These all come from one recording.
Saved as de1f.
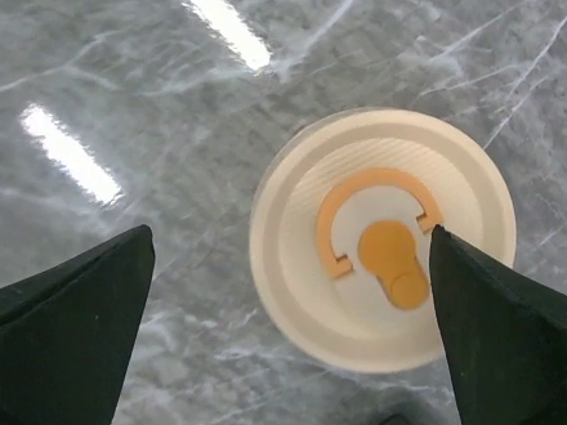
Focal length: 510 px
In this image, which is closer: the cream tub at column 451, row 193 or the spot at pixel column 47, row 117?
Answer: cream tub at column 451, row 193
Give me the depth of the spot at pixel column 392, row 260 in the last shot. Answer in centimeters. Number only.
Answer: 21.6
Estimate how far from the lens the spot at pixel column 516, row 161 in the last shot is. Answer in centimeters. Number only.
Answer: 27.5
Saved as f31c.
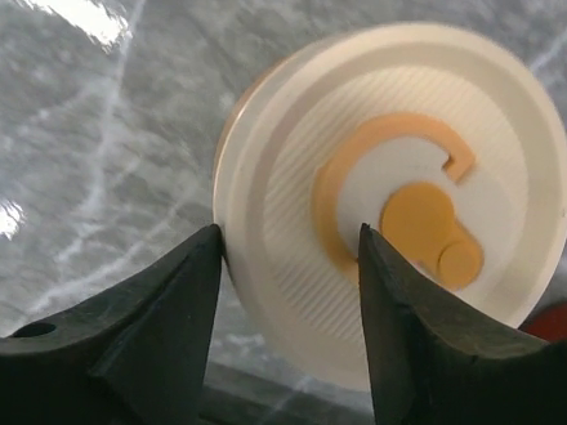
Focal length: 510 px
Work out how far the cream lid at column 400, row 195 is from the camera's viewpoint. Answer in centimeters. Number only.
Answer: 14.8
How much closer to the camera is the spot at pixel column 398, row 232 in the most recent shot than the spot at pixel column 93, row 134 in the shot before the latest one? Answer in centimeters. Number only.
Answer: 11.9
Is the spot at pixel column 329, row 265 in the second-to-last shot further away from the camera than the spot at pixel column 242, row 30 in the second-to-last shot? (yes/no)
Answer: no
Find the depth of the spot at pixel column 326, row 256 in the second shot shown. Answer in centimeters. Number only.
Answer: 15.1
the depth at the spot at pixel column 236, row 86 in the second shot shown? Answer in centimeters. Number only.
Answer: 19.7
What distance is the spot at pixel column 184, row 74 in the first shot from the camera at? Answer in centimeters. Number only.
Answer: 26.3
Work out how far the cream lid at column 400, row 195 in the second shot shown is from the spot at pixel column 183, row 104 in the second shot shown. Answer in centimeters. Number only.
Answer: 9.4
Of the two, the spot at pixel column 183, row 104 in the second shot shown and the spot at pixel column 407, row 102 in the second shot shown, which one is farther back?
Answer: spot at pixel column 183, row 104 in the second shot shown
